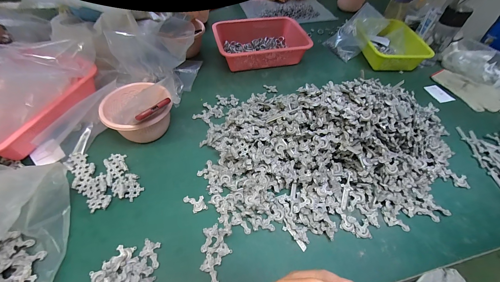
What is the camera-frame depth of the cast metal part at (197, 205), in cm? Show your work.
Edges: (183, 198), (208, 208)
Physical size parallel to the image plane ≈ 5.2 cm
Apparent size = √((208 − 183)² + (208 − 198)²) = 27 px
Focal length ≈ 220 px
Distance from the camera = focal length × physical size ÷ apparent size = 220 × 5.2 ÷ 27 = 42.4 cm
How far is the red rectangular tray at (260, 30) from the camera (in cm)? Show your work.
Edges: (218, 49), (310, 38)
Physical size parallel to the image plane ≈ 32.5 cm
Apparent size = √((310 − 218)² + (49 − 38)²) = 93 px
Distance from the camera = focal length × physical size ÷ apparent size = 220 × 32.5 ÷ 93 = 76.9 cm
